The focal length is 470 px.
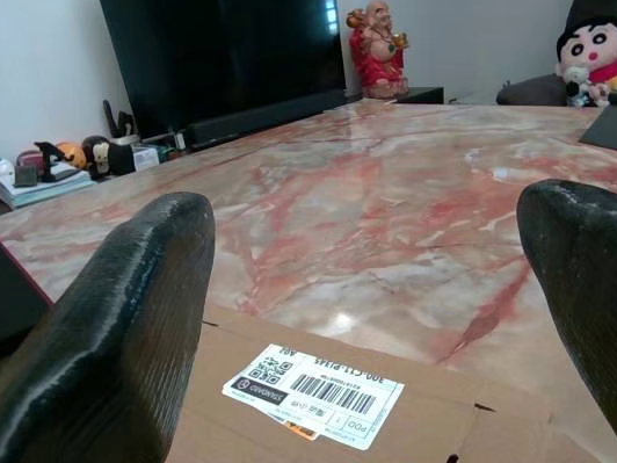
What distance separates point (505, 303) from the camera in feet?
1.033

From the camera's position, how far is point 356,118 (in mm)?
961

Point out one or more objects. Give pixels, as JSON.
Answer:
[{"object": "television", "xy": [215, 40]}]

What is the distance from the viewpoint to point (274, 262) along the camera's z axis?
42.6 centimetres

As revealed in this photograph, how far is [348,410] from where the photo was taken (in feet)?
0.790

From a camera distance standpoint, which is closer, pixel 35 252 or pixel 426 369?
pixel 426 369

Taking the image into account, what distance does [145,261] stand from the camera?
0.217 feet

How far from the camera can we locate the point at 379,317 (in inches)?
12.70

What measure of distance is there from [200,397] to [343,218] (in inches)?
10.59

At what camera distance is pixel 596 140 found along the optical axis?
58.7cm

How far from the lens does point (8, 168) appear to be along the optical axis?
4.668 ft

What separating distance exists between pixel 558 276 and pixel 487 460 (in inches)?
6.25

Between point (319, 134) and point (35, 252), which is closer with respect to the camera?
point (35, 252)

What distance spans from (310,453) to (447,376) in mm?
89

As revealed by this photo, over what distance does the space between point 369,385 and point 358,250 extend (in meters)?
0.182

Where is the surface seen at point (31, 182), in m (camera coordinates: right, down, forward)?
(-0.731, -0.129, 1.252)

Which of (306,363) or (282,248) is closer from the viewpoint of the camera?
(306,363)

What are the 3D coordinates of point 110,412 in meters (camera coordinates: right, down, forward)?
(-0.025, 0.023, 0.059)
